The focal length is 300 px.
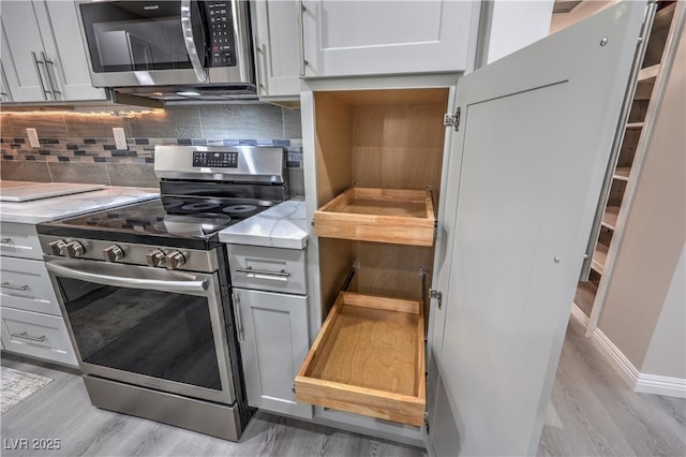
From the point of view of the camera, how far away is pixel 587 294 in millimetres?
2617

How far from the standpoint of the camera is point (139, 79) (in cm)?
126

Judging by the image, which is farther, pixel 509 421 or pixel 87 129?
pixel 87 129

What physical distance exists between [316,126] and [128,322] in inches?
46.8

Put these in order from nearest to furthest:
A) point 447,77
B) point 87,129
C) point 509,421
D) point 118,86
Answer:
point 509,421
point 447,77
point 118,86
point 87,129

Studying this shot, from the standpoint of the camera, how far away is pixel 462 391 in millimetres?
940

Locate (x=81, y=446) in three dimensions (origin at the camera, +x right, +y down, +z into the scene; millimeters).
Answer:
(-1197, 1000, 1372)

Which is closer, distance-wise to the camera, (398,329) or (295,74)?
(295,74)

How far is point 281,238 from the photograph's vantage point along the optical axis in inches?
42.4

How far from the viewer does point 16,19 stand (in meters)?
1.44

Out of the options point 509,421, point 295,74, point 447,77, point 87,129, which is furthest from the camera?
point 87,129

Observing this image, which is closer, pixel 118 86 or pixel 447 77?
pixel 447 77

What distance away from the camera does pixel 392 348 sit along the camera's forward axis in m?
1.26

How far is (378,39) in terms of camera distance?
2.87 feet

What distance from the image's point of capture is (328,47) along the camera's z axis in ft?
2.98

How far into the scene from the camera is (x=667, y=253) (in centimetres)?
154

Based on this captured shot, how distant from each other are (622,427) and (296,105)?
2.23 meters

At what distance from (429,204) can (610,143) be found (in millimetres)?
712

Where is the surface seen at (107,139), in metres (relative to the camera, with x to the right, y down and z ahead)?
(-1.54, -0.58, 1.96)

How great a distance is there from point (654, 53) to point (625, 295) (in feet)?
5.71

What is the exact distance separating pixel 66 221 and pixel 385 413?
59.1 inches

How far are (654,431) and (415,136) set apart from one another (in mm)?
1832

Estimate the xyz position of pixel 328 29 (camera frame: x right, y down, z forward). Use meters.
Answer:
(-0.04, -0.59, 0.89)
